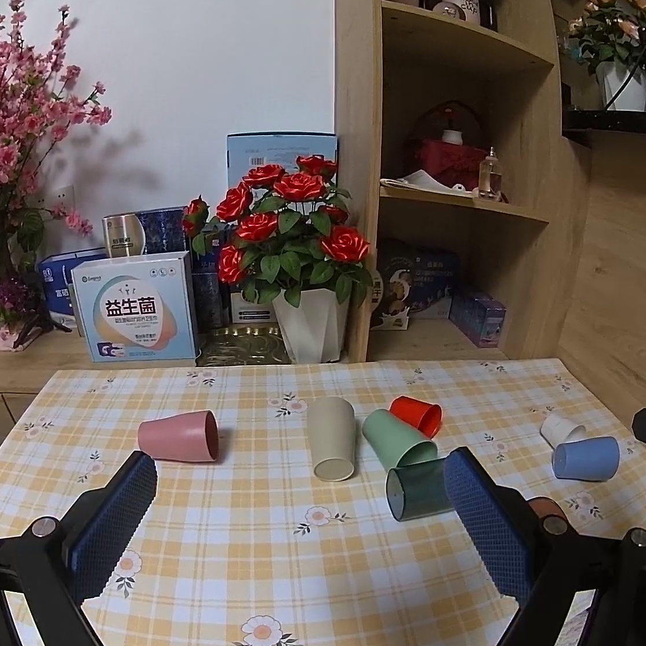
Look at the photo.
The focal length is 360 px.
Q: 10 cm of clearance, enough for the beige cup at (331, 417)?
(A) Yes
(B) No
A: A
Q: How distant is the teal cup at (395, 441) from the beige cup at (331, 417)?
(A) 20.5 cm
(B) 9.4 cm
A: B
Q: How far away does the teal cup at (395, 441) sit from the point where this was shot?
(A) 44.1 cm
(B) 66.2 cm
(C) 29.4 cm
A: A
